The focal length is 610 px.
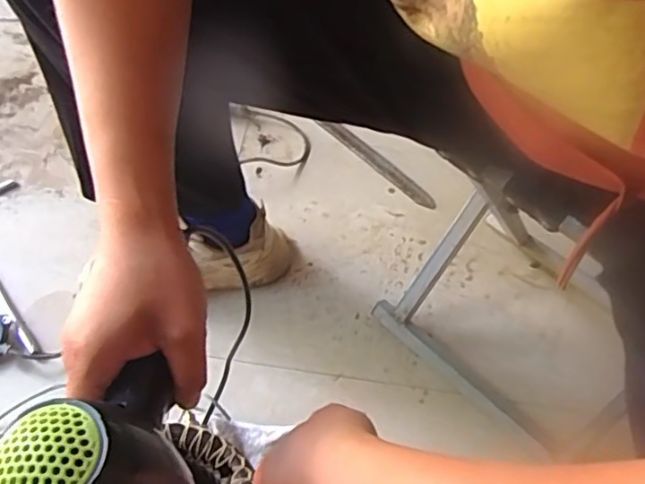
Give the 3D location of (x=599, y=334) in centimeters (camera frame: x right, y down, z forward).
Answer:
(34.4, 11.8, 78.7)

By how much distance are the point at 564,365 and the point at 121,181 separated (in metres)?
0.62

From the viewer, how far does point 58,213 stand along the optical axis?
33.08 inches

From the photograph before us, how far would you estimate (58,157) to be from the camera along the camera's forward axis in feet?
2.95

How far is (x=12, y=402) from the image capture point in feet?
2.15

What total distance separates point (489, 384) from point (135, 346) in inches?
20.19

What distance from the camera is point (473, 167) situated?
1.616ft

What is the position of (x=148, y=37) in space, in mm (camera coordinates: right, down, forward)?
(-95, -111, 334)

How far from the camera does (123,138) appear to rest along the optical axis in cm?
32.2

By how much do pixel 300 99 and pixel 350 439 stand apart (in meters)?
0.29

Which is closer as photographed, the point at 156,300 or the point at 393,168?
the point at 156,300

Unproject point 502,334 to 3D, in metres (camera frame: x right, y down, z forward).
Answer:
(0.221, 0.117, 0.771)

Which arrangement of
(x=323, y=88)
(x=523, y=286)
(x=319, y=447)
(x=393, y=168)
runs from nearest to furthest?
(x=319, y=447), (x=323, y=88), (x=523, y=286), (x=393, y=168)

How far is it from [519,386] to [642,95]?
59.1cm

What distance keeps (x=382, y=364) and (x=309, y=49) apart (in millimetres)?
395

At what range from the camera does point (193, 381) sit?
1.091 feet

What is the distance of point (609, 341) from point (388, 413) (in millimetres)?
300

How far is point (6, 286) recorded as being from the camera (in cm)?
75.4

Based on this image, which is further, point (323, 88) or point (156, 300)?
point (323, 88)

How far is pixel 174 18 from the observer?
0.35m

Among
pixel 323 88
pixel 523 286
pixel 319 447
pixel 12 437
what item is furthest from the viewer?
pixel 523 286

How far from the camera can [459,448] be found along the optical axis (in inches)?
26.20

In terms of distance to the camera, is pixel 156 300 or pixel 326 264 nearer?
pixel 156 300
